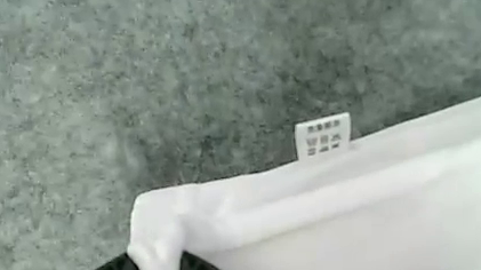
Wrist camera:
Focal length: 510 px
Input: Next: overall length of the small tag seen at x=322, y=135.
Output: approximately 1.5 cm
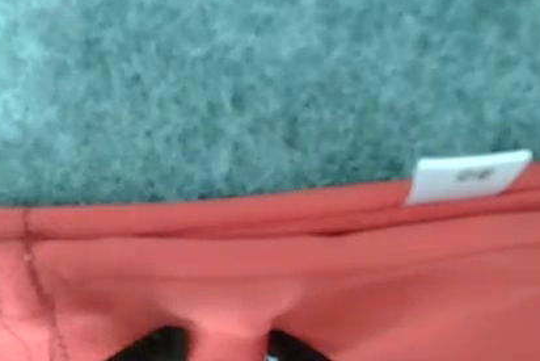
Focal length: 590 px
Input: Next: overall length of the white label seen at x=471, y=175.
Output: approximately 2.0 cm
